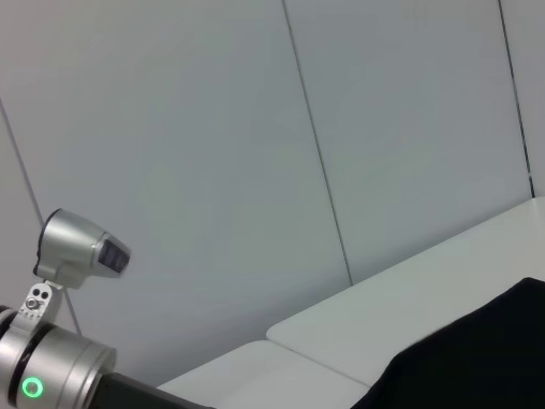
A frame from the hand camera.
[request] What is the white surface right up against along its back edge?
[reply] The pale panelled wall
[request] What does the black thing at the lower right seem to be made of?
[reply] Dark cloth, by the look of it
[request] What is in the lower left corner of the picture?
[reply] It is part of a silver and black robot arm or gripper with a glowing green ring on it.
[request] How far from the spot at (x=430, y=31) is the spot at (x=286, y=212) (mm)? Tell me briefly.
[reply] Approximately 350 mm.
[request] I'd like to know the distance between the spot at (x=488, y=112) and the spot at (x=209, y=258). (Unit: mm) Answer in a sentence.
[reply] The distance is about 509 mm.
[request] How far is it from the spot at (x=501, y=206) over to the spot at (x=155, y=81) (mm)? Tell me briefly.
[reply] Estimated: 611 mm.
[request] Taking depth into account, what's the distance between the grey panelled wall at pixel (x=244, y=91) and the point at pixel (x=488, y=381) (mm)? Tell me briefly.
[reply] Roughly 471 mm in a straight line.
